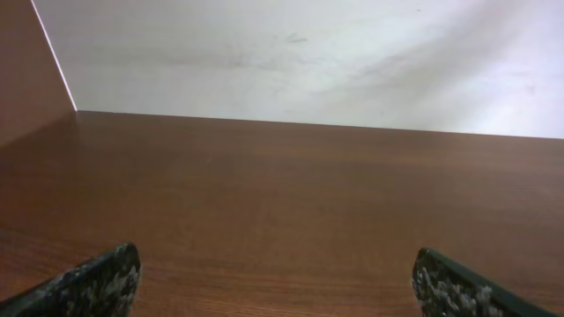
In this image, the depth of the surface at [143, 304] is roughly 258 mm.
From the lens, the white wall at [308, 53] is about 557 mm away.
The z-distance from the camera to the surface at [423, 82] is 559 mm.
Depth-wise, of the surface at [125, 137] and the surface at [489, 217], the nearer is the surface at [489, 217].
